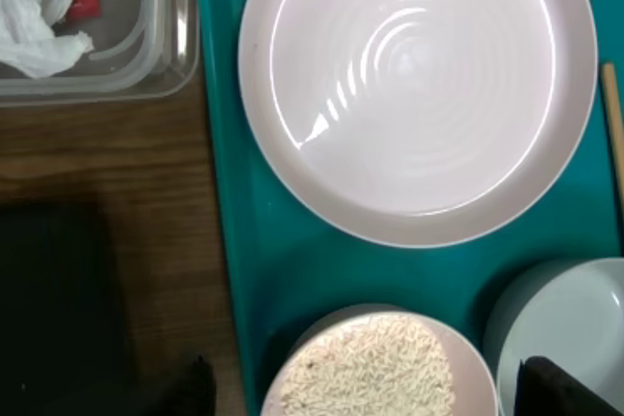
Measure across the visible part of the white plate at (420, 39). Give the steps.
Physical size ≈ 18.7 cm
Opposite edges: (240, 64), (596, 64)
Size in pixels = 596 − 240 = 356 px
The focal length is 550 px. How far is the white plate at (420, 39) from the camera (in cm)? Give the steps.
Depth = focal length × physical size ÷ size in pixels = 550 × 18.7 ÷ 356 = 28.9 cm
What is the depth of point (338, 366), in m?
0.291
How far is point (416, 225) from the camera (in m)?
0.292
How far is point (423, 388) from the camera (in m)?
0.298
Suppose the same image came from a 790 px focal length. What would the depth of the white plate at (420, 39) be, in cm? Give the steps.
Depth = focal length × physical size ÷ size in pixels = 790 × 18.7 ÷ 356 = 41.5 cm
